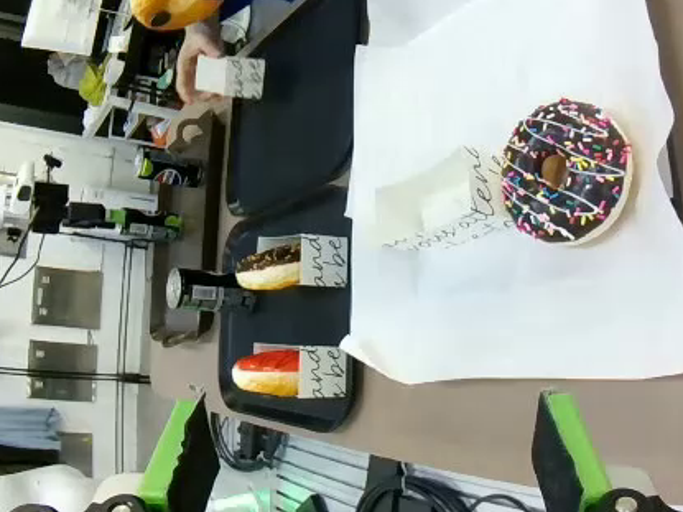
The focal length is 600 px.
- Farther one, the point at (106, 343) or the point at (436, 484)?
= point at (106, 343)
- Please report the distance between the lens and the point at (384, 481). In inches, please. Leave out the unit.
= 28
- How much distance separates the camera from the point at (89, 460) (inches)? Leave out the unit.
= 116
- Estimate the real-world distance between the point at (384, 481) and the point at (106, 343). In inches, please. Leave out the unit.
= 107
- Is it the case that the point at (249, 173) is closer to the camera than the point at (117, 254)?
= Yes
